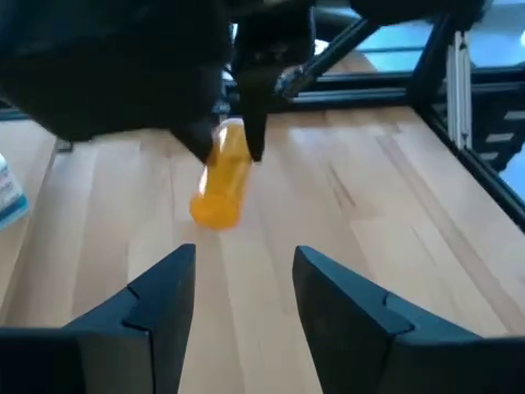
the orange bottle @ (x=217, y=201) offset left or right of the jaws: 1 cm to the left
the orange bottle @ (x=217, y=201) approach depth from the fingertips: 6 cm
